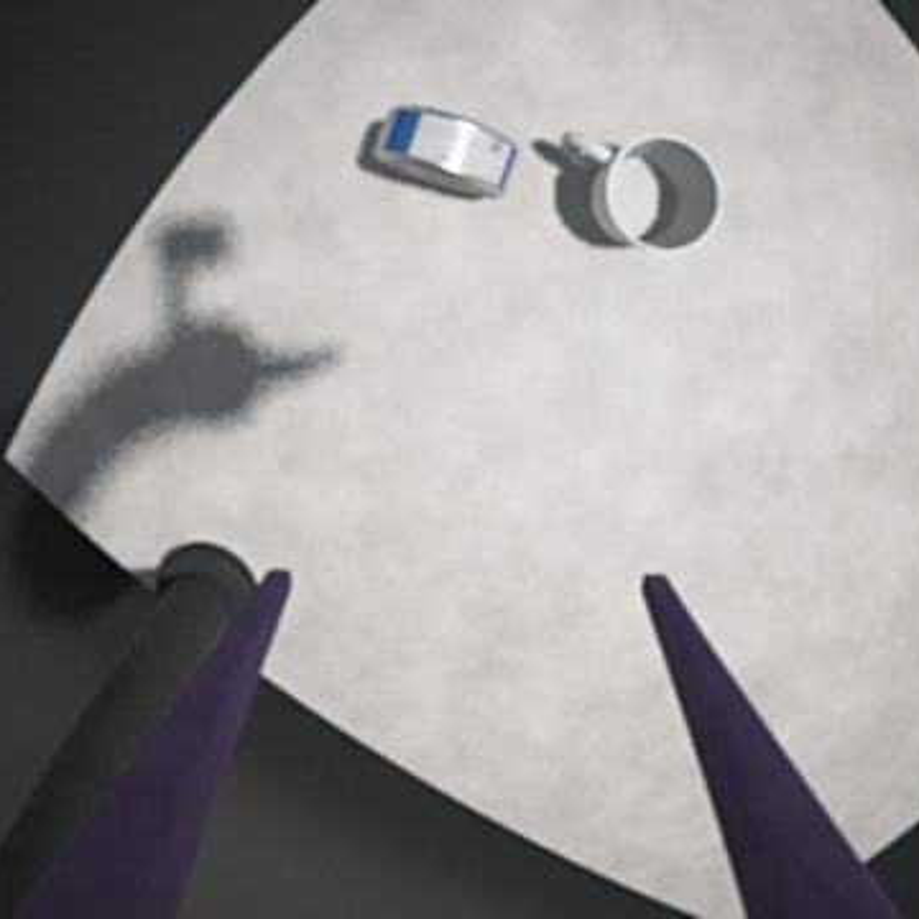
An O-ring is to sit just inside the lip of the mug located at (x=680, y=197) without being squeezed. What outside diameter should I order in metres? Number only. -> 0.07
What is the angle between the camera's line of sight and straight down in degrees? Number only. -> 19
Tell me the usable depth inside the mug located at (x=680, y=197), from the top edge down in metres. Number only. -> 0.07
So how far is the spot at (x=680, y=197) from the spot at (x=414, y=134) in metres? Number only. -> 0.19
